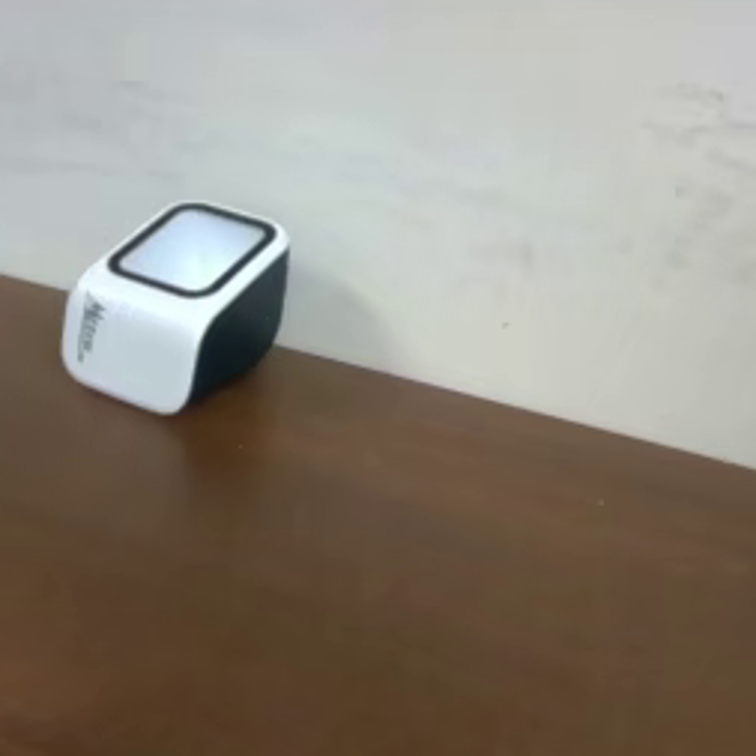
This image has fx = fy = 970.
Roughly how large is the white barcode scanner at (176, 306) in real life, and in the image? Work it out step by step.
Actual size ≈ 12.1 cm
Opposite edges: (83, 281), (276, 333)
Apparent size = √((276 − 83)² + (333 − 281)²) = 200 px
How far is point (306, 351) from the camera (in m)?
0.667
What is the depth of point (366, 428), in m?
0.577
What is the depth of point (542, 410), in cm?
64.2
